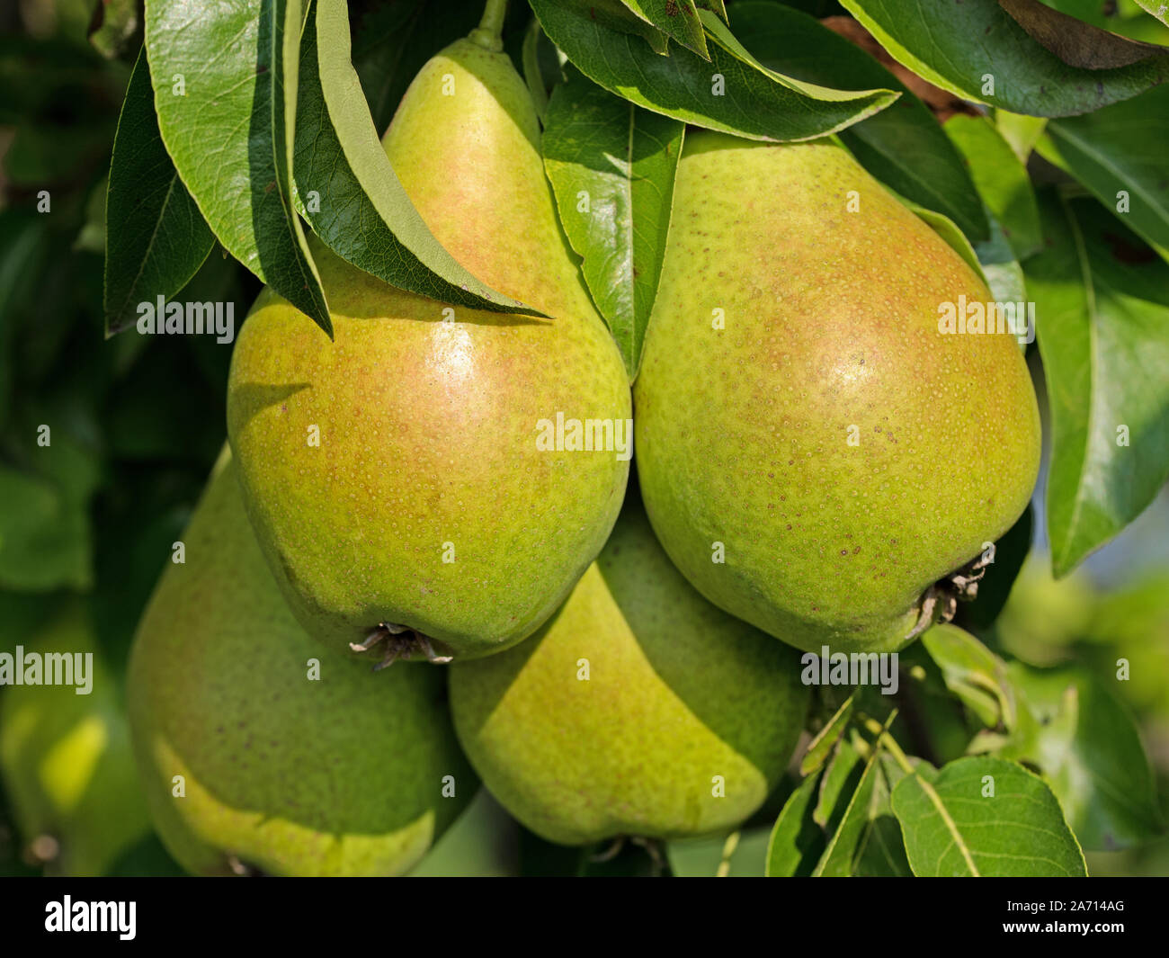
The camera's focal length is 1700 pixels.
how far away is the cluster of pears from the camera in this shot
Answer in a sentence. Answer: It's roughly 300 millimetres from the lens.
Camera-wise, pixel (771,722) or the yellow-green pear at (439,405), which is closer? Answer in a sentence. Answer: It looks like the yellow-green pear at (439,405) is nearer.
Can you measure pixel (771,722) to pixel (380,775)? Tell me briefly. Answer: Roughly 82 millimetres in a straight line.
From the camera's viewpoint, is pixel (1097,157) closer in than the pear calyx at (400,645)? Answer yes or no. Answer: no
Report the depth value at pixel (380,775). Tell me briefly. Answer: Depth: 353 millimetres.
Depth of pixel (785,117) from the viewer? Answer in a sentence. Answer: Pixel (785,117) sits about 301 millimetres away.
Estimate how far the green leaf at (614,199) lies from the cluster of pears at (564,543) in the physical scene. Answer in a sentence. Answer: It comes to 63 millimetres.
